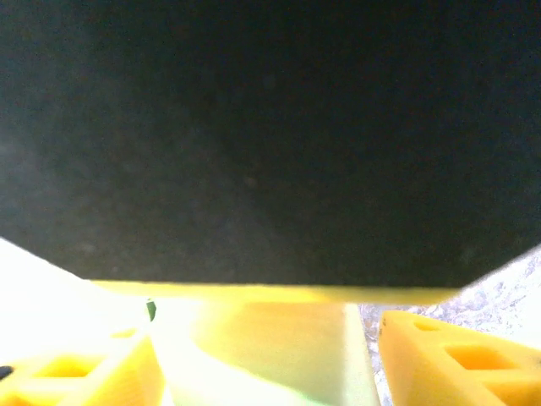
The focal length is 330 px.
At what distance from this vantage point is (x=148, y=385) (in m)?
0.079

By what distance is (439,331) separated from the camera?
0.248 feet

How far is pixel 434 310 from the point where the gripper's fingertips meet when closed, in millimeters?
129

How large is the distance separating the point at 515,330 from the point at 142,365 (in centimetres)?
20.7

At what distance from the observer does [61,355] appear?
70 mm

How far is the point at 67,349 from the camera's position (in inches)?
2.79

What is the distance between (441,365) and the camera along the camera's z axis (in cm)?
6.2

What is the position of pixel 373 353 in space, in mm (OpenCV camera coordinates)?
(56, 83, 182)

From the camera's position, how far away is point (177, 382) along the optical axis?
86 millimetres

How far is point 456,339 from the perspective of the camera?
0.072 meters

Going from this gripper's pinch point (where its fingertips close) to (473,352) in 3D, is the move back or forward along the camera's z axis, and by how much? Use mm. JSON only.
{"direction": "back", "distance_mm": 22}

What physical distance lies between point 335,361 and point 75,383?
0.062 meters

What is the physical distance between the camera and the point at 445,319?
0.184 meters

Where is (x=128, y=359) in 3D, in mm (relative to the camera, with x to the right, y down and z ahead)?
(-30, 33, 69)

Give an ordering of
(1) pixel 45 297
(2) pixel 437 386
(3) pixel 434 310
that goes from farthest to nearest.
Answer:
(3) pixel 434 310, (1) pixel 45 297, (2) pixel 437 386

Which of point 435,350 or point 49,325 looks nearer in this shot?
point 435,350

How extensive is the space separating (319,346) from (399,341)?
0.071 ft

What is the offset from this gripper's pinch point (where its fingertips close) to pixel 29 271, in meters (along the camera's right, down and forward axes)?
(-0.119, -0.002, 0.066)

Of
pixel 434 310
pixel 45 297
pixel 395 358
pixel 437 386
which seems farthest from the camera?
pixel 434 310

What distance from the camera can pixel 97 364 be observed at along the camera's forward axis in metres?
0.069

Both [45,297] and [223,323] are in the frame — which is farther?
[45,297]

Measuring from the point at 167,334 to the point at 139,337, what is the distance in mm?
19

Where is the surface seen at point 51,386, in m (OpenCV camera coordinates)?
(-0.039, 0.033, 0.059)

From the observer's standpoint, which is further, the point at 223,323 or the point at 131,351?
the point at 223,323

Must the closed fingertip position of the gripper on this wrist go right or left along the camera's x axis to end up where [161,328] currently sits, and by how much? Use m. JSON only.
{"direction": "left", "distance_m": 0.031}

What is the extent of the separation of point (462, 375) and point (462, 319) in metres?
0.150
